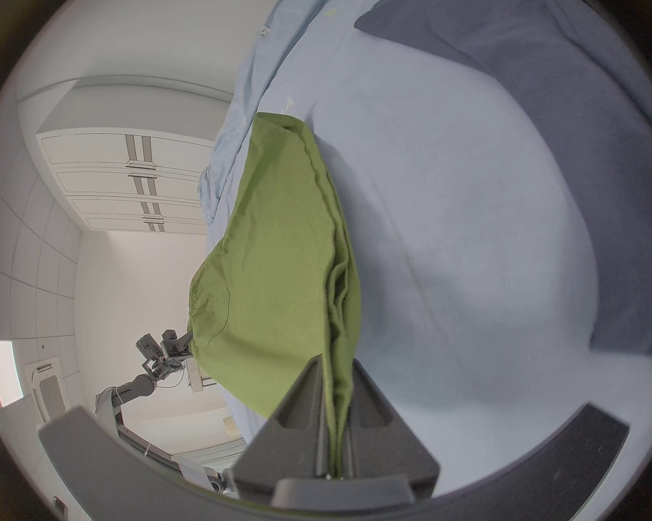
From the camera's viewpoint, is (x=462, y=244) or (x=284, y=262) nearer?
(x=462, y=244)

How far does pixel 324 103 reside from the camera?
0.140 meters

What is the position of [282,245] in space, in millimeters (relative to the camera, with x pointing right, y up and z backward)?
(-38, 13, -158)

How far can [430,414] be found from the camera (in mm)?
63

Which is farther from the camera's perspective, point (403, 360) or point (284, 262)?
point (284, 262)

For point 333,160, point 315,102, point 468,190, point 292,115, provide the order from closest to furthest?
point 468,190 → point 333,160 → point 315,102 → point 292,115

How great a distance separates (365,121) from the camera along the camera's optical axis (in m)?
0.104

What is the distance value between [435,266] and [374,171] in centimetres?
6.4

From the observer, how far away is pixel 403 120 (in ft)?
0.272

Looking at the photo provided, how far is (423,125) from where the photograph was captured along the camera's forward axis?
0.245 feet

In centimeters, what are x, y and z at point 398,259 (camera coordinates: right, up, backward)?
(3.6, 0.1, -8.6)

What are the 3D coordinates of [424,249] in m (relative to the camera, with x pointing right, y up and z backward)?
(0.044, 0.005, -0.076)

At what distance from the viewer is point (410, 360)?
0.249ft

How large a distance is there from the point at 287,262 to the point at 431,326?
11.7 centimetres

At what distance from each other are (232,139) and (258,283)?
512 millimetres

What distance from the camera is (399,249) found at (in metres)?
0.086

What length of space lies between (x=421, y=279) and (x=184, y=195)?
1.936 m

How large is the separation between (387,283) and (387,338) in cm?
2.9

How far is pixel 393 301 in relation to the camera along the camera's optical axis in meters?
0.086

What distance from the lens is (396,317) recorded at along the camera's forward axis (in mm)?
84

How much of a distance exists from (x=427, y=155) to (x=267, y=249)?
155 millimetres

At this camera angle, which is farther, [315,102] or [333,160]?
[315,102]

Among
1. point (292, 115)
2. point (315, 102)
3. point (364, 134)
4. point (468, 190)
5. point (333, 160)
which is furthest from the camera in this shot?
point (292, 115)
